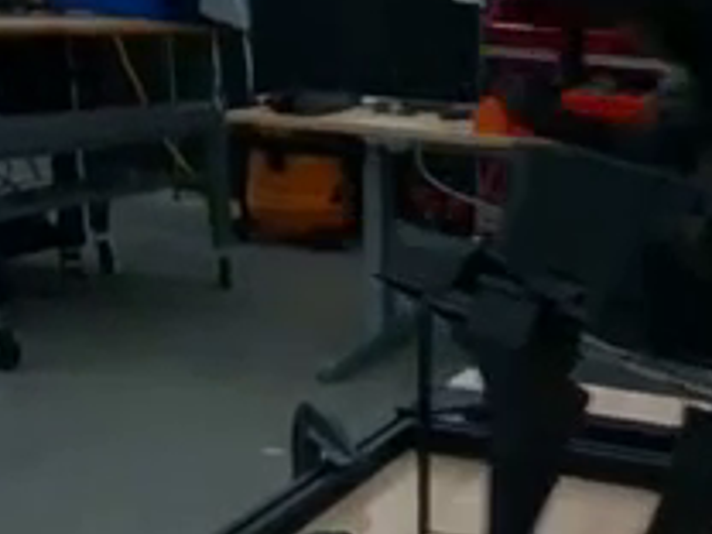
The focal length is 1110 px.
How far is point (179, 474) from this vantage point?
122.62 inches

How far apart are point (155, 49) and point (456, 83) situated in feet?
3.868

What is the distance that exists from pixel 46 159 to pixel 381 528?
415.2cm

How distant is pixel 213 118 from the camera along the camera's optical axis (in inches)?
191.49

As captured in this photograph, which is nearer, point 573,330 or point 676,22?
point 676,22

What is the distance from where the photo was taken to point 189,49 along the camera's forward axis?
4.929 meters

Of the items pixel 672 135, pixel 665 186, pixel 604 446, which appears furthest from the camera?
pixel 604 446

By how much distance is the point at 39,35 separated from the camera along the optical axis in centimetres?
423.7

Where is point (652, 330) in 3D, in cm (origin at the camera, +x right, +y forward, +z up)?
(8.2, 30.3, -1.7)

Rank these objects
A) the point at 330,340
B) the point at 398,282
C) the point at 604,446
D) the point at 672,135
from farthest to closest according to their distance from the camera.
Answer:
the point at 330,340 > the point at 604,446 > the point at 398,282 > the point at 672,135

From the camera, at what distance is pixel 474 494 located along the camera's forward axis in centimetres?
72.9

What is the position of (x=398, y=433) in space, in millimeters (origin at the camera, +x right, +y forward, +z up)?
(30, 793, -116)

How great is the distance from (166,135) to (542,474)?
176.82 inches

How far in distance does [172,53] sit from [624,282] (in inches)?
185.79

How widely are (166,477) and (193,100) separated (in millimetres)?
2209

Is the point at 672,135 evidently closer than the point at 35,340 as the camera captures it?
Yes

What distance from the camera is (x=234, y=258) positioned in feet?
17.834

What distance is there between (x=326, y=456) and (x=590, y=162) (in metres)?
0.501

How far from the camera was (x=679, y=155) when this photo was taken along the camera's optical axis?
31.7 cm

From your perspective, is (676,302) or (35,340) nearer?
(676,302)

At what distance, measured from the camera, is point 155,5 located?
4585mm

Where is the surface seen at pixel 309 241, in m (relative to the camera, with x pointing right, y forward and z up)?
(-0.191, 5.518, 0.114)

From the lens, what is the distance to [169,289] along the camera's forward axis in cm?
501.5
